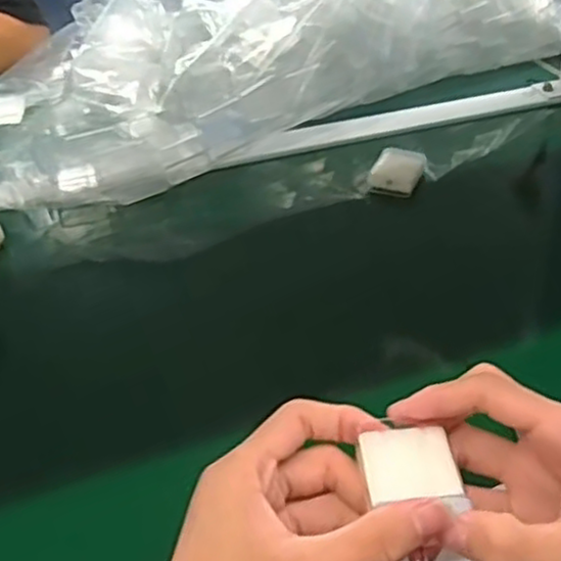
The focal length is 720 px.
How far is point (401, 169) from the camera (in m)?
0.637
